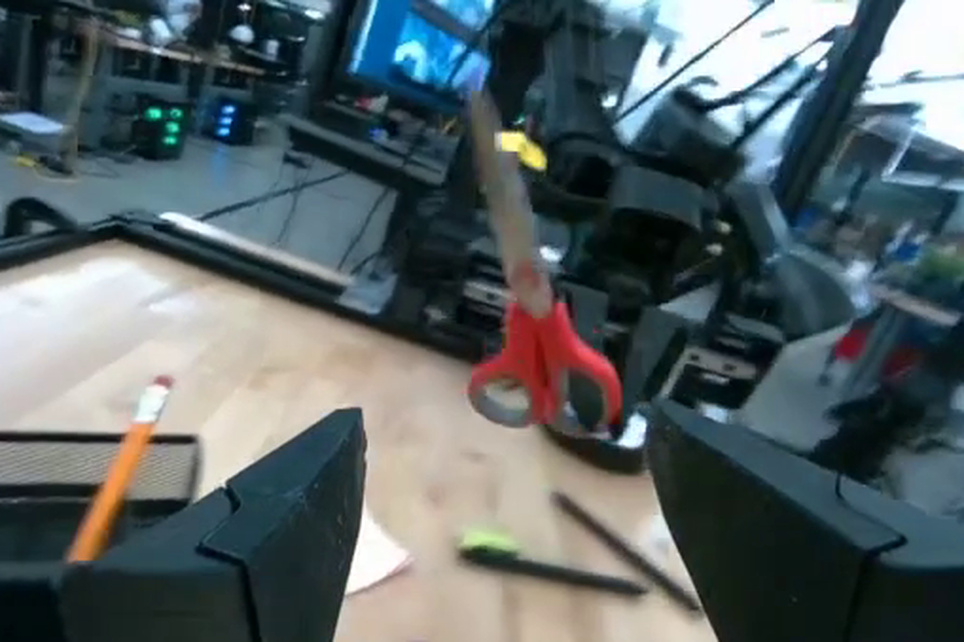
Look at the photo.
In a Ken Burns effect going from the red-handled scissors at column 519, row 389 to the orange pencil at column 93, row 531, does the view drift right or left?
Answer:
Left
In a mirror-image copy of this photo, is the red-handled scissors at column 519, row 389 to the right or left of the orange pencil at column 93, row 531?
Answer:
Left
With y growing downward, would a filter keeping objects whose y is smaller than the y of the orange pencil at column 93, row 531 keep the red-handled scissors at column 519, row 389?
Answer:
Yes
